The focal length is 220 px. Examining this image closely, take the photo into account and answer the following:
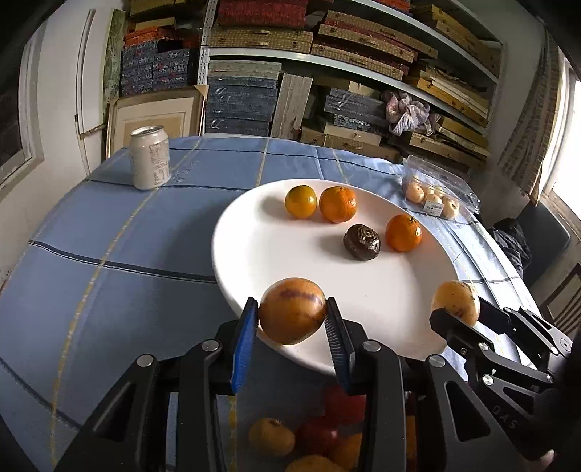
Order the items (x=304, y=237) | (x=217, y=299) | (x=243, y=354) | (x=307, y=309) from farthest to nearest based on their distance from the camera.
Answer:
1. (x=304, y=237)
2. (x=217, y=299)
3. (x=307, y=309)
4. (x=243, y=354)

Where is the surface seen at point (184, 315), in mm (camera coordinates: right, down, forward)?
(-87, 55, 161)

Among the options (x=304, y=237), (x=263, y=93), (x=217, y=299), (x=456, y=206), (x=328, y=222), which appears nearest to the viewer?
(x=217, y=299)

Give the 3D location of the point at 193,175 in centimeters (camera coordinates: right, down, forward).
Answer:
(-16.1, -11.6, 32.5)

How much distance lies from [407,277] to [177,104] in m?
1.25

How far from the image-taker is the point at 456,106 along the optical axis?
2.874 ft

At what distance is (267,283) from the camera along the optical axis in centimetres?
19.0

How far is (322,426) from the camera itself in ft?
0.32

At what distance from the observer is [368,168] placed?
18.35 inches

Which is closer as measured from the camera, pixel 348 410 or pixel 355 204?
pixel 348 410

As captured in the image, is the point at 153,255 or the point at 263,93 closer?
the point at 153,255

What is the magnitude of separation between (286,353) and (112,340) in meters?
0.14

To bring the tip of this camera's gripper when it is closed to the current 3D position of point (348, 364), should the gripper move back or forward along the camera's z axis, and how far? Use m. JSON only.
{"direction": "back", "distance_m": 0.060}

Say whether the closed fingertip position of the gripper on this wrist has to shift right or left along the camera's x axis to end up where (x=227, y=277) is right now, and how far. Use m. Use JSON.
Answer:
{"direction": "left", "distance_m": 0.046}

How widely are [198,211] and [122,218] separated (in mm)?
107

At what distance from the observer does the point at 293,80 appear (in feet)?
3.13

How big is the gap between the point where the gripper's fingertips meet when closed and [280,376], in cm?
5.9

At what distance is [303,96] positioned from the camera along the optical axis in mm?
1024

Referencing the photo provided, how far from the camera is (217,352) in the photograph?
7.3 centimetres

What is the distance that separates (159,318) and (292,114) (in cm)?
123.9

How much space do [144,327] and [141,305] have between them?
0.02 metres

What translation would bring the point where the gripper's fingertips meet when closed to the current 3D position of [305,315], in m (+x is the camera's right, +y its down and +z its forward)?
(0.007, -0.001, -0.023)

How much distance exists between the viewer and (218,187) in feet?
1.01

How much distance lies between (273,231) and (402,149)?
50.00 inches

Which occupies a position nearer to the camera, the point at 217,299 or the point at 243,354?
the point at 243,354

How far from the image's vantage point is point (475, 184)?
1198 mm

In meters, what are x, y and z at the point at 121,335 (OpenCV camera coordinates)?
(-0.138, 0.071, 0.131)
